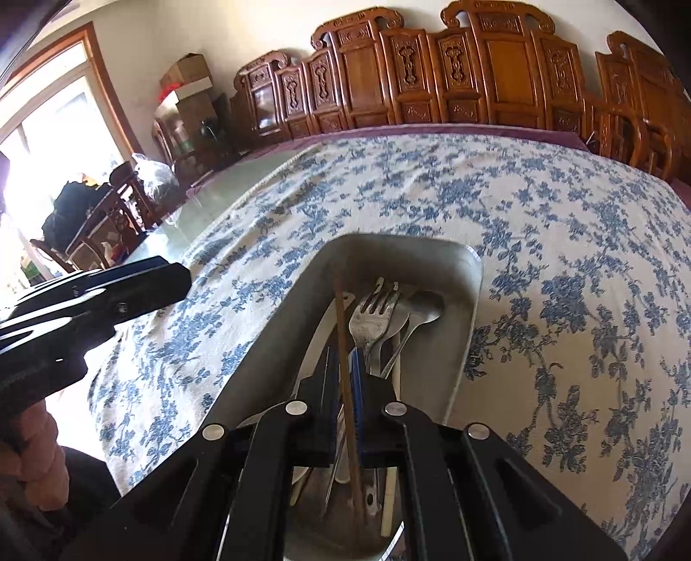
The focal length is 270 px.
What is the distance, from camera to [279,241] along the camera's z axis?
34.7 centimetres

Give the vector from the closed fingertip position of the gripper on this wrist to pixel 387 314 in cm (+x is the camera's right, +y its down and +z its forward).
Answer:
(2.8, -2.1, 4.9)

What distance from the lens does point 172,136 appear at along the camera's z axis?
1368 mm

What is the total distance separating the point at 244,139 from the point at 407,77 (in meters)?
1.24

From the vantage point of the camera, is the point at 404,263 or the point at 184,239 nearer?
the point at 404,263

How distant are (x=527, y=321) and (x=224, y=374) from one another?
0.26 meters

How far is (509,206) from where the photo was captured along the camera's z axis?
26.9 cm

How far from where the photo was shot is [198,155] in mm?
1440

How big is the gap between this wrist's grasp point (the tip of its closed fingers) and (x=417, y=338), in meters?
0.08

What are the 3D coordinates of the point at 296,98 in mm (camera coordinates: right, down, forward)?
(-278, -1130, 1244)

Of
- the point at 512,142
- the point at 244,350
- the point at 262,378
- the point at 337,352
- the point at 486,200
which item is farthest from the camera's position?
the point at 512,142

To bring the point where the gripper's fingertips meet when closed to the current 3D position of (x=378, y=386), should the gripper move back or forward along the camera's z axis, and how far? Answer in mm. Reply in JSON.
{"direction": "back", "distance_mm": 34}

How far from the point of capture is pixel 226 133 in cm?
155.2

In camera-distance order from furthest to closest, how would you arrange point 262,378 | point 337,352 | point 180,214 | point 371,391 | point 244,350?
point 180,214
point 244,350
point 262,378
point 337,352
point 371,391

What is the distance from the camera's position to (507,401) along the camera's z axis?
0.454 feet

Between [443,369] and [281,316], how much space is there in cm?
11.7

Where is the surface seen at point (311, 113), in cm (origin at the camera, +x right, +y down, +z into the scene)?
(-18.6, -101.2, 126.5)

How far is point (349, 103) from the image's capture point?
1130 mm

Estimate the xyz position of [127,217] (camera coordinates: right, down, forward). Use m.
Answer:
(-1.017, -0.346, 0.908)

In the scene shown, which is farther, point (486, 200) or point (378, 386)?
point (486, 200)

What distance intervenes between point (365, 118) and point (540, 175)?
1106 millimetres

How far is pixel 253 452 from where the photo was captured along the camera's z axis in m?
0.06

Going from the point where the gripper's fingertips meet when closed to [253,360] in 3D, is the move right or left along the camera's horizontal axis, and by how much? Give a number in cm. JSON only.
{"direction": "left", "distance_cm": 5.9}

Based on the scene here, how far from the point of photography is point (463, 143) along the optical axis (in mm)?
441

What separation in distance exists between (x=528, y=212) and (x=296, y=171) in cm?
46.4

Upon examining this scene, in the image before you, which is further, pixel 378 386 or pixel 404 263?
pixel 404 263

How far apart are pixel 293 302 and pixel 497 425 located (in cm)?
16.2
